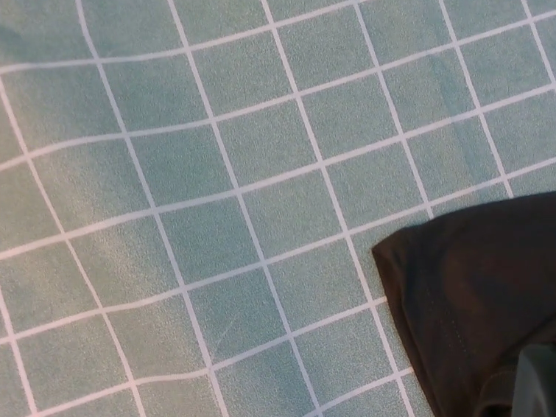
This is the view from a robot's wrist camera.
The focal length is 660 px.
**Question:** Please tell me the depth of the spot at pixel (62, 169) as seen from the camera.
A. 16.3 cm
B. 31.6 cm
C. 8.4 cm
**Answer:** B.

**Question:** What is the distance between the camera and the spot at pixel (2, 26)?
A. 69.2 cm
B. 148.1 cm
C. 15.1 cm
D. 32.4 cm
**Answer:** D.

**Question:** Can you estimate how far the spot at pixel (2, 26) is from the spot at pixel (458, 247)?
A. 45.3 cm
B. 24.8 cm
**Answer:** B.

